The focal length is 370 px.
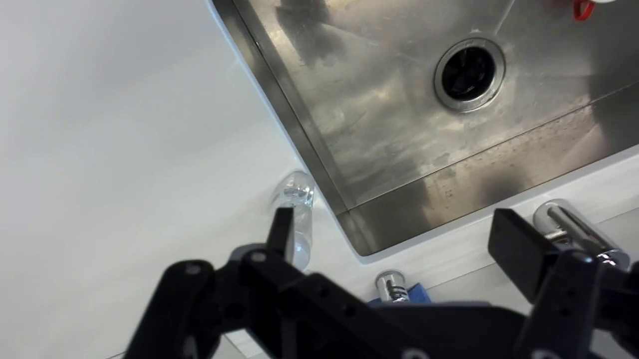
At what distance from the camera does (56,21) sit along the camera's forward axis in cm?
38.0

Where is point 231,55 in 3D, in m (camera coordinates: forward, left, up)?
(0.405, 0.101, 0.140)

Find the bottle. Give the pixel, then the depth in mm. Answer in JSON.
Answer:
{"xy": [296, 191], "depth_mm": 479}

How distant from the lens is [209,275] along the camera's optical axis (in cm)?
10.5

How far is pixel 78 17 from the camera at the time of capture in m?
0.38

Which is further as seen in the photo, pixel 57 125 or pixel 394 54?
pixel 394 54

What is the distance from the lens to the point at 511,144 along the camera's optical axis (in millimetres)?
585

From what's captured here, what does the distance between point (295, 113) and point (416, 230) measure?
27.8 centimetres

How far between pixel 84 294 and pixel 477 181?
0.65 meters

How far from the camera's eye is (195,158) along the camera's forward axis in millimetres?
460

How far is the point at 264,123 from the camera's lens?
0.44 meters

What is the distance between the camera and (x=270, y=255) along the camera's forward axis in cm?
11.7

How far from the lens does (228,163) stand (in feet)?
1.53

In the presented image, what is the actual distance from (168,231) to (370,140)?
0.33 metres

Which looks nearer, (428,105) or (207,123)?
(207,123)

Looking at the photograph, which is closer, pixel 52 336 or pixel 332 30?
pixel 332 30

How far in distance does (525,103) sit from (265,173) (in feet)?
1.34

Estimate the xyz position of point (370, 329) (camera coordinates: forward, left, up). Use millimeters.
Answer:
(76, -10, -31)
